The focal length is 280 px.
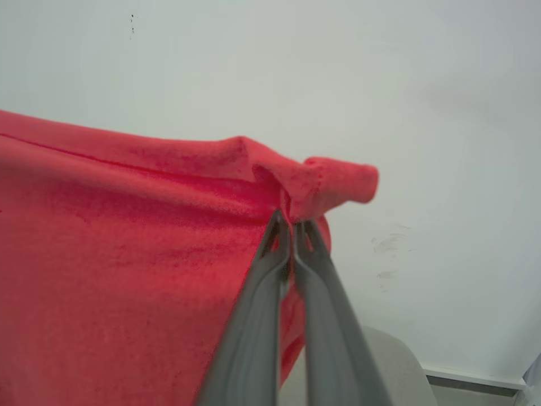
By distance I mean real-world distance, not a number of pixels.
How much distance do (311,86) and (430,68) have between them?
235 millimetres

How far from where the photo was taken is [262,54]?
56.0cm

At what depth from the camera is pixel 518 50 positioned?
47.2cm

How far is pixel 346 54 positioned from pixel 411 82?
0.456ft

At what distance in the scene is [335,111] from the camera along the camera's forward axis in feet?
1.87

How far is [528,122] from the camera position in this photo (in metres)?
0.50

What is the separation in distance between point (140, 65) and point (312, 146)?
413mm

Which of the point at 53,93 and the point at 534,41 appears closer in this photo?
the point at 534,41

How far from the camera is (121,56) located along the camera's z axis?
610 millimetres

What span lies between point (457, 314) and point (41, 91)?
3.871 ft

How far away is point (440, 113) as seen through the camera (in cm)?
53.3

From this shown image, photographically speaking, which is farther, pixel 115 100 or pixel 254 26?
pixel 115 100

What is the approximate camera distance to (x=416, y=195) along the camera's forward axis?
0.60 metres

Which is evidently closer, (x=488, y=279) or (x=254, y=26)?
(x=254, y=26)

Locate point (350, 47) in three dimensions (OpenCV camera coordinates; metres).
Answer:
(0.156, -0.305, 0.528)

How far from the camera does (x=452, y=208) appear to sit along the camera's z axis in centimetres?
59.2

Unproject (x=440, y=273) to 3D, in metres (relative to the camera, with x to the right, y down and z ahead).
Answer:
(0.422, 0.177, 0.657)

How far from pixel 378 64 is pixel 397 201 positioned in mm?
294

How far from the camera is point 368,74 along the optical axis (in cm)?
53.6

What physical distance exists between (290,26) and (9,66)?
26.59 inches

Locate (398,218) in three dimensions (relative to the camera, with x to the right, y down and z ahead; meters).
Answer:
(0.298, 0.036, 0.626)
